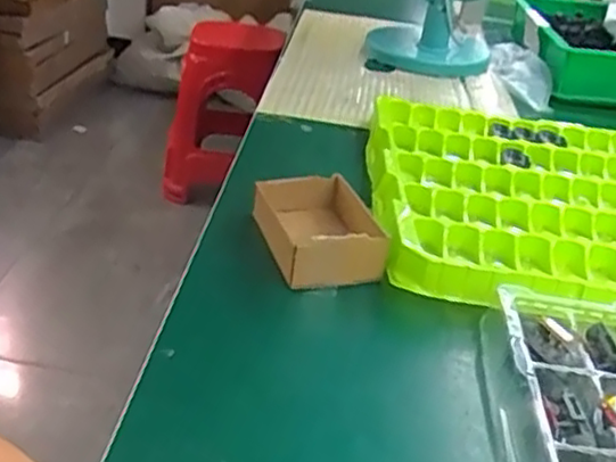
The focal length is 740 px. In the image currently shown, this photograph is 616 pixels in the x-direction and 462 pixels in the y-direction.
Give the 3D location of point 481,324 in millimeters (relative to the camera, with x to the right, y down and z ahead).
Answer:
(132, 72, 561)

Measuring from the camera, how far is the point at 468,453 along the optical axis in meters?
0.447

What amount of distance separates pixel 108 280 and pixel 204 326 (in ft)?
4.858

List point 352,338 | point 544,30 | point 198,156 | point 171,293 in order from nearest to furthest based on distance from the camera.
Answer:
point 352,338 → point 544,30 → point 171,293 → point 198,156

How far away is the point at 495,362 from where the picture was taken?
528 millimetres

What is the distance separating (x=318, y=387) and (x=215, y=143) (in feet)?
6.428

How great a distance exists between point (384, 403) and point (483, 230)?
0.232 meters

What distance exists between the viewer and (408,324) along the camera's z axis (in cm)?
56.7

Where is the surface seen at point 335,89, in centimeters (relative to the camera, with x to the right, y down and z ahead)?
(3.7, -19.3, 100.1)

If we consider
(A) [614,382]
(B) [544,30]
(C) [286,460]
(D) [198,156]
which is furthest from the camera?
(D) [198,156]

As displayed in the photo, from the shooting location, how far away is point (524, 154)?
2.701 ft

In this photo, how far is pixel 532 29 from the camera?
4.194 feet

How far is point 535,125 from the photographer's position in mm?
901

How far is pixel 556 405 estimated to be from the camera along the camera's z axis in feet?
1.506

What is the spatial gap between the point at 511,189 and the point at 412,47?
0.480 meters

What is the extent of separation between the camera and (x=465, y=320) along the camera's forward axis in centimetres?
57.8

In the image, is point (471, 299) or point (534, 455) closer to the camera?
point (534, 455)

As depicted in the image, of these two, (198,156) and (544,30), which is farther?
(198,156)

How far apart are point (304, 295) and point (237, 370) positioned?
0.339 feet

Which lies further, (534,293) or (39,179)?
(39,179)

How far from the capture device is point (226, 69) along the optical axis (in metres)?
2.022

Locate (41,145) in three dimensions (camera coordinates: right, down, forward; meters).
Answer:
(-0.864, -0.279, 2.401)

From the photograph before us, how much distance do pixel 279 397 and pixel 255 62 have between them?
5.167 feet
